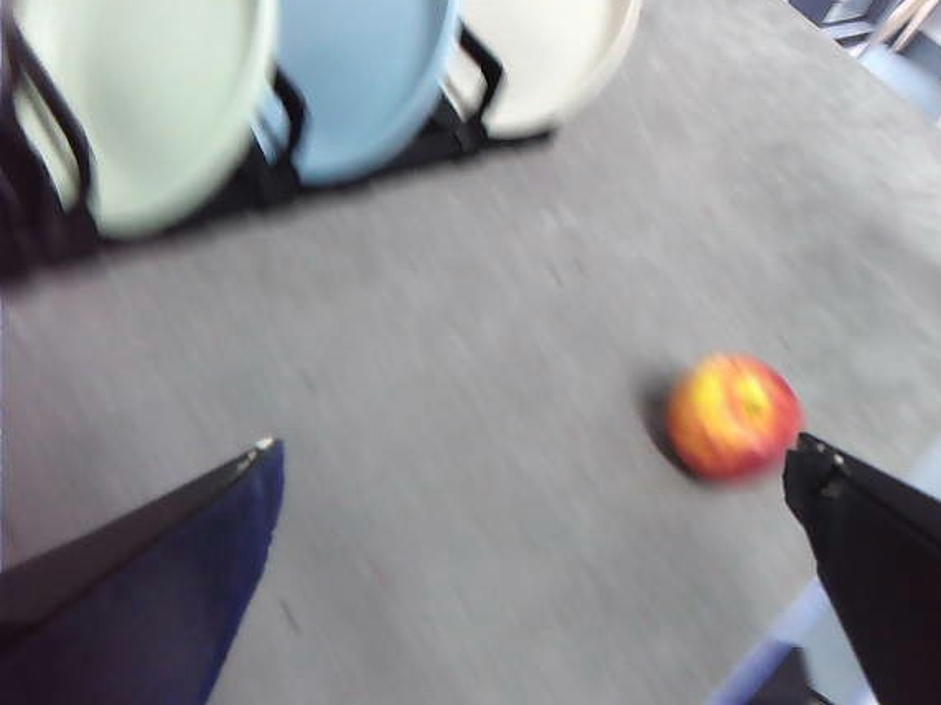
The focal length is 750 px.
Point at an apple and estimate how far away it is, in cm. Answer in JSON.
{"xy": [735, 415], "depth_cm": 42.1}
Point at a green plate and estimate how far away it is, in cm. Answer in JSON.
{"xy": [150, 65], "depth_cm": 41.9}
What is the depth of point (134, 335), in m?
0.395
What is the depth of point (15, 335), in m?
0.374
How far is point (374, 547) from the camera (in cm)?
36.9
